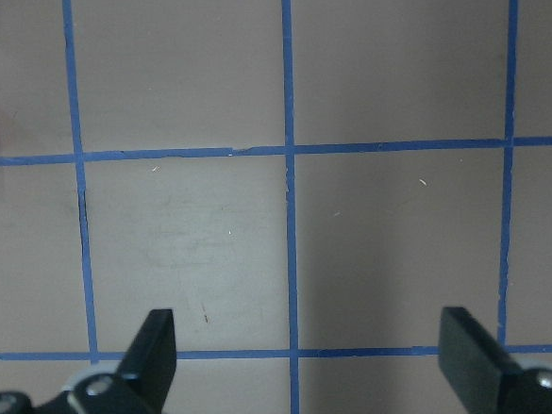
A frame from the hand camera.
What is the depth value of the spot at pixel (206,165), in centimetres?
Approx. 49.7 centimetres
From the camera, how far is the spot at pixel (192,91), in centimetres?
Approx. 48.8 centimetres
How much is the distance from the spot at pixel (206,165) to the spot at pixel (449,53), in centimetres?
Approx. 29.1 centimetres
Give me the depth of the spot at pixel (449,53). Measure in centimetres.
Approx. 47.3 centimetres
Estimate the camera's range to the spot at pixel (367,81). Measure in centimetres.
Approx. 48.0 centimetres
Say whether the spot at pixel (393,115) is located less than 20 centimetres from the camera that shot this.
Nope
